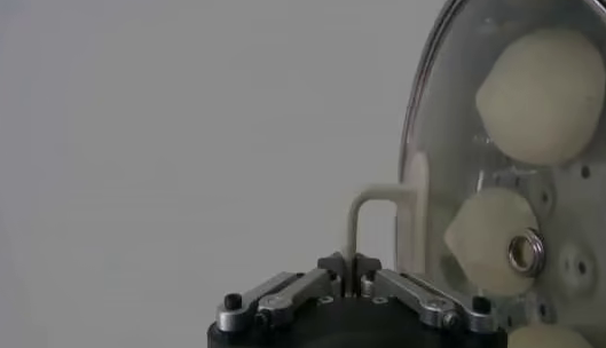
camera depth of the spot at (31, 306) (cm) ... 51.2
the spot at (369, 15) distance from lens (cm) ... 48.7
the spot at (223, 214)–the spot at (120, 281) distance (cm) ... 16.2
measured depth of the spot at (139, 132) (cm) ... 49.7
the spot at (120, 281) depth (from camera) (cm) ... 50.4
